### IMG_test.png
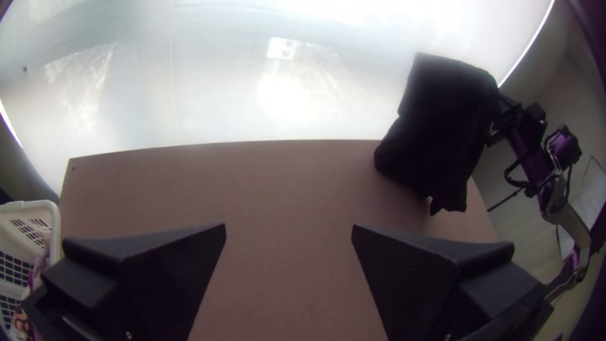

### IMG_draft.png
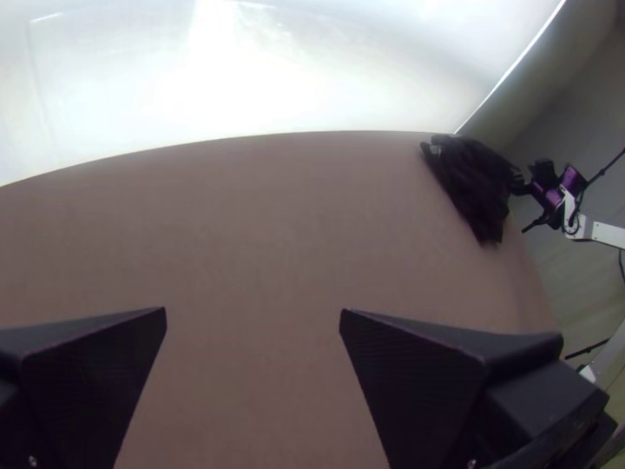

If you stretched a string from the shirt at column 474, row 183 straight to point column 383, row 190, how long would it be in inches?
9.9

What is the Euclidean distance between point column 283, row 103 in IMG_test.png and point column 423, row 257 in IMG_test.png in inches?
20.7

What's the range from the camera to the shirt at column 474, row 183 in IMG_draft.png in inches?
21.9

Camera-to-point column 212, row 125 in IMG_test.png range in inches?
21.4

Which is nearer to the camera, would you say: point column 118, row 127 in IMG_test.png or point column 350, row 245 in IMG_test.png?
point column 350, row 245 in IMG_test.png

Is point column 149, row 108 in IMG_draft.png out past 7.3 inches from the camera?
Yes

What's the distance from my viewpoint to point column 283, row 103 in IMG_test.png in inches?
21.0

